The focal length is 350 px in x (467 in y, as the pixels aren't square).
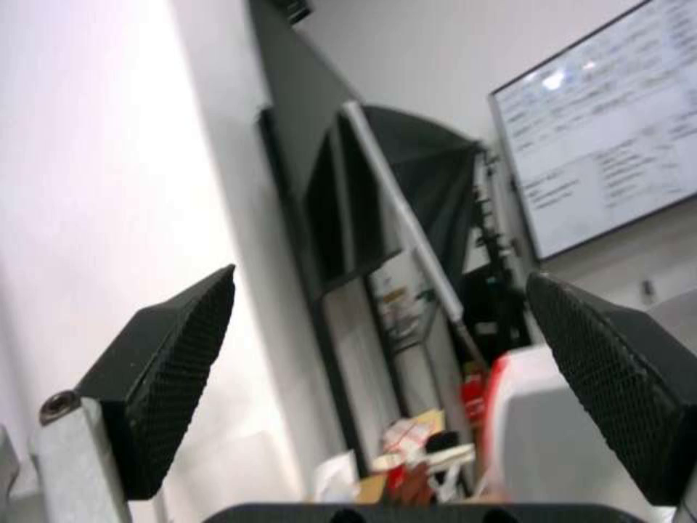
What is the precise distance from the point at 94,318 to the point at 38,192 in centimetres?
29.6

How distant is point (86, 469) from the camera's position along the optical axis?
0.063 m

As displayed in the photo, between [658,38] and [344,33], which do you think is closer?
[658,38]

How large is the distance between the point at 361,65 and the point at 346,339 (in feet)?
6.614

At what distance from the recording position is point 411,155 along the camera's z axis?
1.210 meters

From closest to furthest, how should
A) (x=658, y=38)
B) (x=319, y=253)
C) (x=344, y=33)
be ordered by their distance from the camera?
(x=319, y=253) → (x=658, y=38) → (x=344, y=33)

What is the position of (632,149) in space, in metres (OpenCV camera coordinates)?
(1.681, -0.510, 2.096)

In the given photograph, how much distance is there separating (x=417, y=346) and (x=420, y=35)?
170.7 centimetres

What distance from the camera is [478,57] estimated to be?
2.423 metres

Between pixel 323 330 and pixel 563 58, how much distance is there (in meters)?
2.167

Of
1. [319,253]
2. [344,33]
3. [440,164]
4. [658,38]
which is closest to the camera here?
[319,253]

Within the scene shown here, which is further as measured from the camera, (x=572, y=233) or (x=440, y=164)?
(x=572, y=233)

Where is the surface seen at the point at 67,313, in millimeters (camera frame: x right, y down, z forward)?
(-761, 101, 946)

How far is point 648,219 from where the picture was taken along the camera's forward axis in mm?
2207

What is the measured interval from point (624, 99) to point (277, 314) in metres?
2.311

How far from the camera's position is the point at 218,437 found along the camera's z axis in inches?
35.02

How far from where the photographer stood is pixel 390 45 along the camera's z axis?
2.627 m

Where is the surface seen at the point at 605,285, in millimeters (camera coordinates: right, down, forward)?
(1689, 108, 2336)

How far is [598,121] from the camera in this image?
2136mm

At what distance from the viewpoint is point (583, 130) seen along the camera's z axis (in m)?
2.164

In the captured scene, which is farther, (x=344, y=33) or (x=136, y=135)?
(x=344, y=33)

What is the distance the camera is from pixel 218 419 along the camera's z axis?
884 millimetres

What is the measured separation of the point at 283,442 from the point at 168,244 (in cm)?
44.8
